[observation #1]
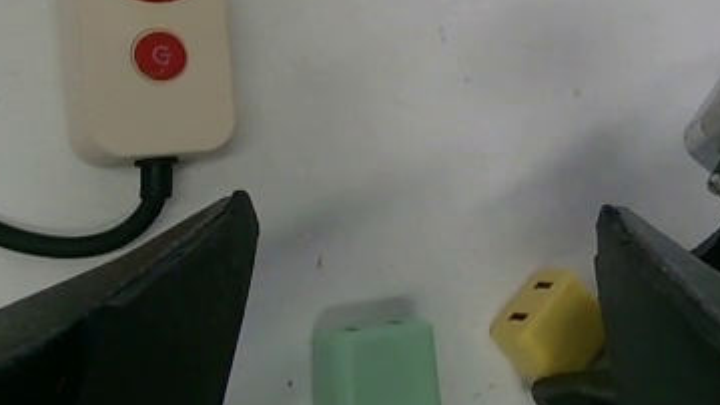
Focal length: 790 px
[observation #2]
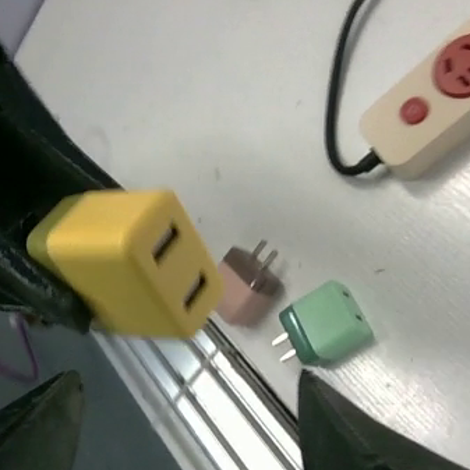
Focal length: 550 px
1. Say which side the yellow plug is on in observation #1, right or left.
right
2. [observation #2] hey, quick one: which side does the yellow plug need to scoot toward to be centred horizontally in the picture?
right
